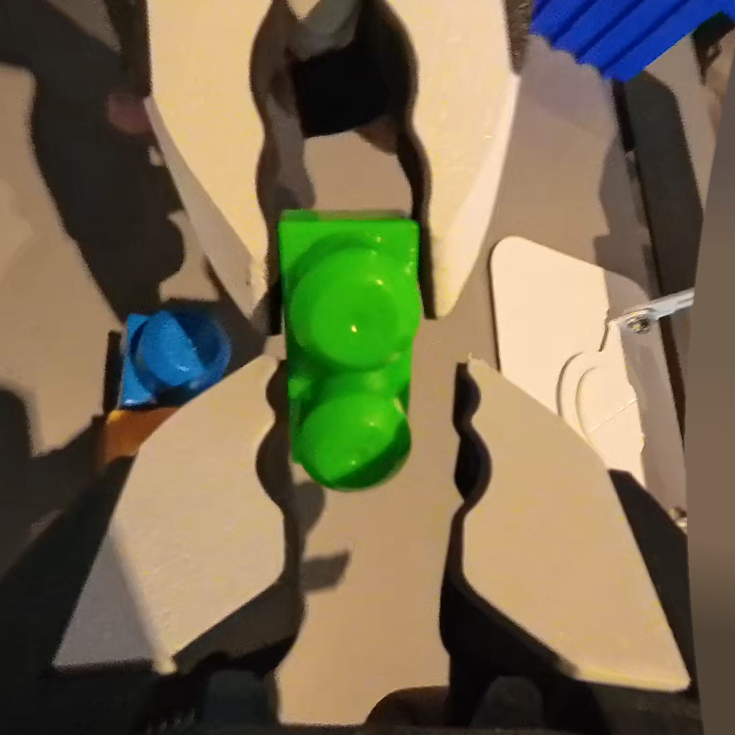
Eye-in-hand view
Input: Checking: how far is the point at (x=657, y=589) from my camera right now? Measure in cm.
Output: Approximately 7.1 cm
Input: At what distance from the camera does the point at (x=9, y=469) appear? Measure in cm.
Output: Approximately 17.8 cm
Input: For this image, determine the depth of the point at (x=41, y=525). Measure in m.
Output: Approximately 0.177 m
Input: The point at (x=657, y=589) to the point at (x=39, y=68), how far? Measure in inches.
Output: Approximately 11.0 in
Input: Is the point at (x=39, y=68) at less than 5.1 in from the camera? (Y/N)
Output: N
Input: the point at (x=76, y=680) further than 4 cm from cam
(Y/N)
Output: Y
